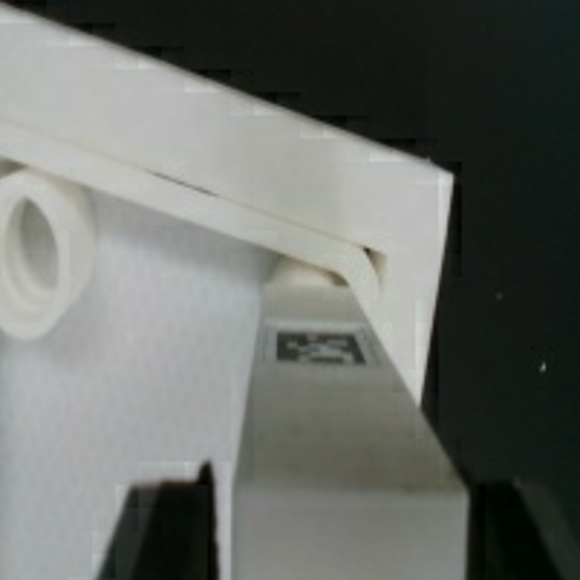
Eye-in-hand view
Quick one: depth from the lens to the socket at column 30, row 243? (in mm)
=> The camera is 185 millimeters from the socket at column 30, row 243.
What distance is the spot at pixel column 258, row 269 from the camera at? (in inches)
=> 8 inches or so.
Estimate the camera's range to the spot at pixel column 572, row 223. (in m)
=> Close to 0.19 meters.
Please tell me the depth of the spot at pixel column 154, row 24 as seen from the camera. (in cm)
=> Estimated at 18 centimeters.
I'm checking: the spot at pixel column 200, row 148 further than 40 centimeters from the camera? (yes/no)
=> no
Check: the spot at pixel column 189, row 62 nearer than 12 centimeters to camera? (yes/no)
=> no
